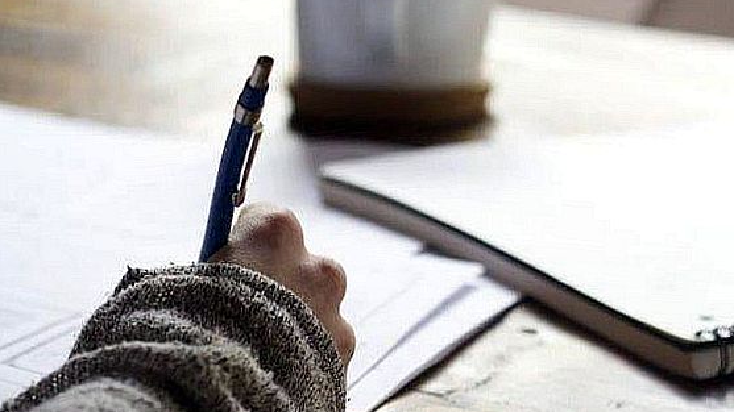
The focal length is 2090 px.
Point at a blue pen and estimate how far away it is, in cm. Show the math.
Position in the image: (236, 158)
Endpoints: (207, 258), (265, 55)
Apparent size = sqrt((265 - 207)**2 + (258 - 55)**2) = 211 px
Physical size ~ 8.1 cm
Distance from the camera = focal length * physical size / apparent size = 2090 * 8.1 / 211 = 80.2 cm
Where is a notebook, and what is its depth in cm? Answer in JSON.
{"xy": [585, 229], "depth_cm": 100.1}
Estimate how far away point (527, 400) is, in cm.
85.7
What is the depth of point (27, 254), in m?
0.981
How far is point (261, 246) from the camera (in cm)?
80.4
